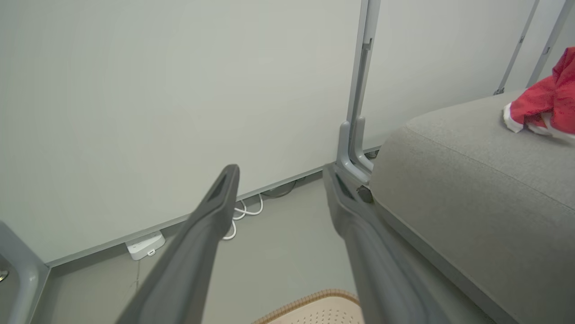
### Could you estimate how far the surface at x=202, y=94 is from the camera?
[A] 89.3 cm [B] 50.9 cm [C] 156.8 cm
[B] 50.9 cm

### Could you estimate how far the surface at x=347, y=72 is from the camera?
[A] 67.9 cm [B] 124.4 cm [C] 228.0 cm
[A] 67.9 cm

### Could you estimate how far the surface at x=77, y=169 is from the camera?
[A] 45.7 cm [B] 21.9 cm
[A] 45.7 cm

### Could you estimate how far the surface at x=152, y=172 is from the camera?
[A] 33.5 cm [B] 53.9 cm
[B] 53.9 cm

### Could you estimate how far the surface at x=95, y=260 is from the camera?
[A] 99.8 cm [B] 36.7 cm [C] 60.5 cm
[C] 60.5 cm

### Could you estimate how far the surface at x=407, y=85 is from the camera?
[A] 84.9 cm [B] 122.6 cm [C] 58.8 cm [D] 40.8 cm
[A] 84.9 cm

